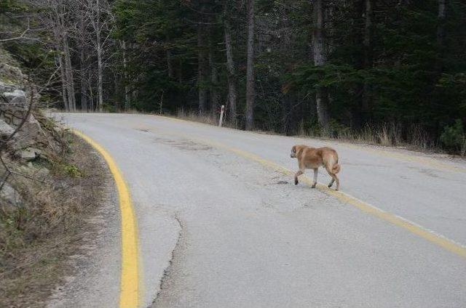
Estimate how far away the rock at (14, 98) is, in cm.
753.5
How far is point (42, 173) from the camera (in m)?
7.389
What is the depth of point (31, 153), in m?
7.777
